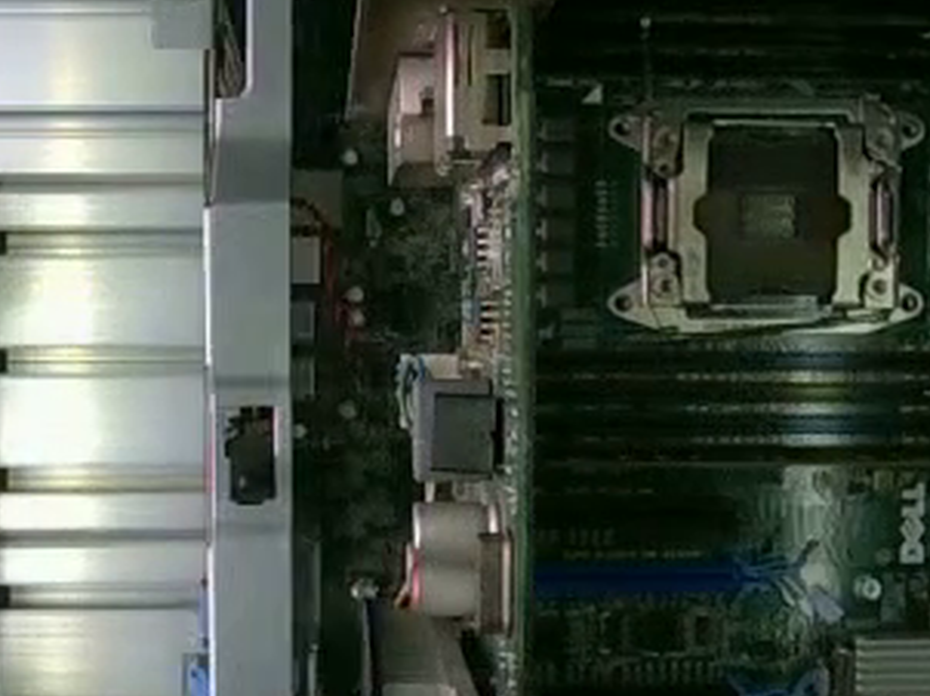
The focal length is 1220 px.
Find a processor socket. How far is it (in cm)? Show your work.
Pixel: (771, 195)
Edges: (642, 217), (897, 217)
Span in pixels = 897 - 642 = 255 px
True span ≈ 8.3 cm
Distance = focal length * true span / span in pixels = 1220 * 8.3 / 255 = 39.7 cm
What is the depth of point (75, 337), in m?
0.41
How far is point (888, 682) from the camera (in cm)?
39.1
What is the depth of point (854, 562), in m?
0.40
